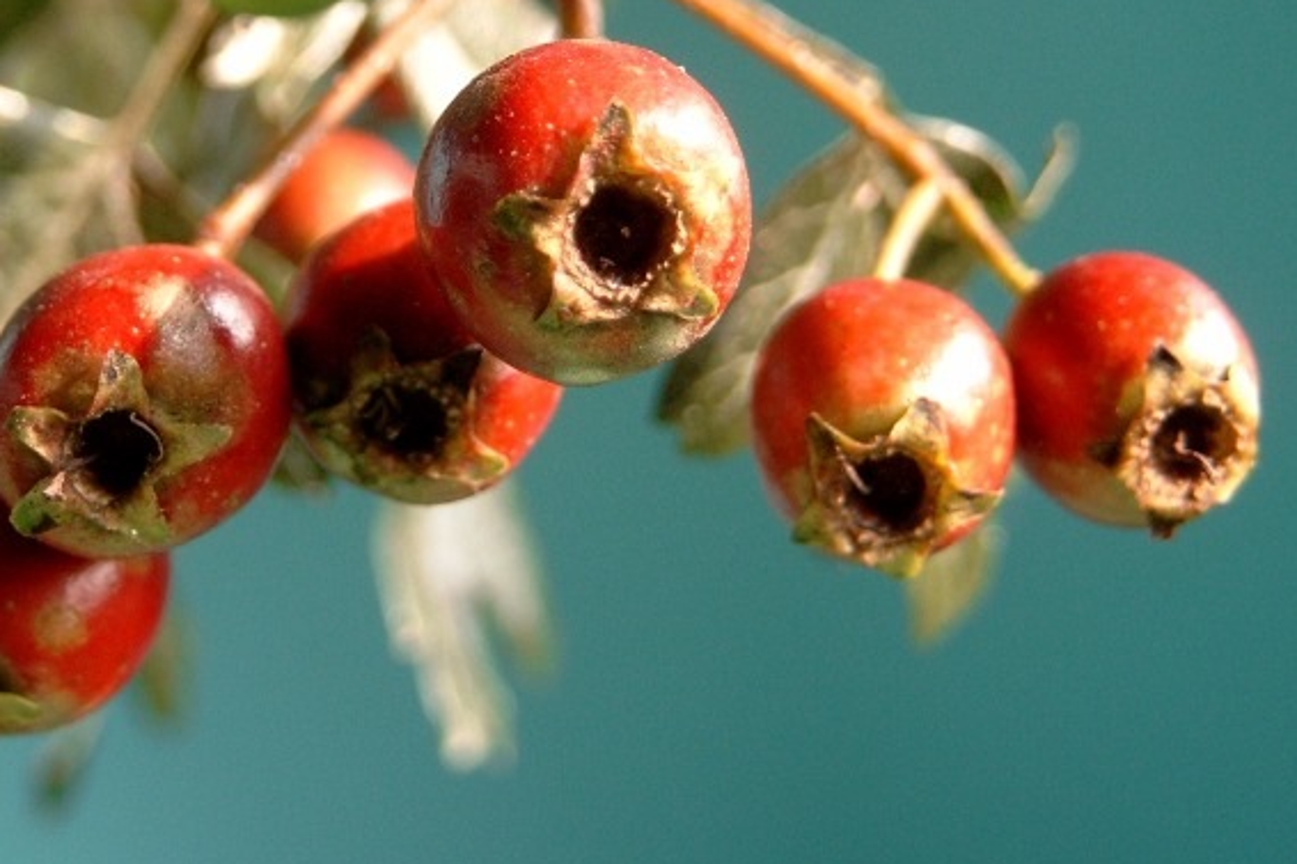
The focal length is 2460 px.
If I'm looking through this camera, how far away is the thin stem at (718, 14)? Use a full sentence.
The estimated depth of the thin stem at (718, 14) from the camera is 8.5 centimeters.
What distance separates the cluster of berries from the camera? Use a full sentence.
Along the camera's viewing axis, the cluster of berries is 7.4 centimeters out.
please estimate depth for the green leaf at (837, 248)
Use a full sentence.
The estimated depth of the green leaf at (837, 248) from the camera is 8.9 centimeters.
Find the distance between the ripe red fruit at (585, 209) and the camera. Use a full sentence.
In this image, the depth of the ripe red fruit at (585, 209) is roughly 7.0 centimeters.
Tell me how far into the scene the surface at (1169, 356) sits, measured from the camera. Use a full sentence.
The estimated depth of the surface at (1169, 356) from the camera is 7.7 centimeters.
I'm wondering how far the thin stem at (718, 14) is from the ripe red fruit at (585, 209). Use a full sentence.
The straight-line distance between the ripe red fruit at (585, 209) and the thin stem at (718, 14) is 1.8 centimeters.
